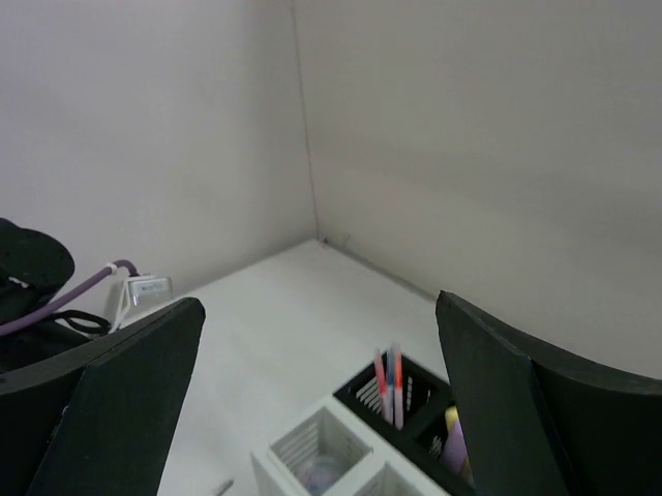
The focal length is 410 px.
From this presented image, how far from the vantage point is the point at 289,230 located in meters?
1.042

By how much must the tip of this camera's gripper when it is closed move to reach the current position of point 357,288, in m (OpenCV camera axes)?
(0.056, 0.060, 0.710)

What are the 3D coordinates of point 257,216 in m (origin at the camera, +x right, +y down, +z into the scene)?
(-0.179, -0.081, 0.966)

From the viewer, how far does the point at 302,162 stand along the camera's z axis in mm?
1003

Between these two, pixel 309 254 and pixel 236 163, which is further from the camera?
pixel 309 254

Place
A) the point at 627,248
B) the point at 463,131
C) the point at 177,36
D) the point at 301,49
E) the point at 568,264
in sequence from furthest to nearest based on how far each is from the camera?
the point at 301,49
the point at 177,36
the point at 463,131
the point at 568,264
the point at 627,248

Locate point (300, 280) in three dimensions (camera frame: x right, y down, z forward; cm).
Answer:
(-7.1, 6.5, 89.5)

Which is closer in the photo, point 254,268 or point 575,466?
point 575,466

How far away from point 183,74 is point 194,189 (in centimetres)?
22.1

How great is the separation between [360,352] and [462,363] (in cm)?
59.5

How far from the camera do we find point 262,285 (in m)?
0.885

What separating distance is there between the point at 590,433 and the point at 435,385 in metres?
0.435

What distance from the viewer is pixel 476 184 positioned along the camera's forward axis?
67.0 cm

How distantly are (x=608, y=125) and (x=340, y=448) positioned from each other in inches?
19.67

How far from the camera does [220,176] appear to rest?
2.873 ft

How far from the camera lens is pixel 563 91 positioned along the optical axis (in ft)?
1.709

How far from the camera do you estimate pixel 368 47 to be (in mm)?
743

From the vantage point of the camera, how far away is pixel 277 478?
37.9 cm

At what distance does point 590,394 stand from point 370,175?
820mm

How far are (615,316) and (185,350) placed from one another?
0.628 m

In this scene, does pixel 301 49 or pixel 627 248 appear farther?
pixel 301 49

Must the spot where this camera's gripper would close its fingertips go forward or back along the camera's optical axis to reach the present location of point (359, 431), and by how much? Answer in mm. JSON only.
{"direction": "forward", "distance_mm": 270}

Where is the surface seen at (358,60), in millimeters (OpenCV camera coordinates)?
(48, -362, 771)

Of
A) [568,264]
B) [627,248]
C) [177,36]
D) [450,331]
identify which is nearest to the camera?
[450,331]

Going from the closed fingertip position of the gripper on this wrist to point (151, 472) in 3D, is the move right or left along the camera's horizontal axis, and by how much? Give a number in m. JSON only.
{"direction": "left", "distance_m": 0.043}

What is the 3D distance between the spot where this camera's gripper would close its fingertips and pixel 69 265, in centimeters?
27.4

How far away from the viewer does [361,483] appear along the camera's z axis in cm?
37.3
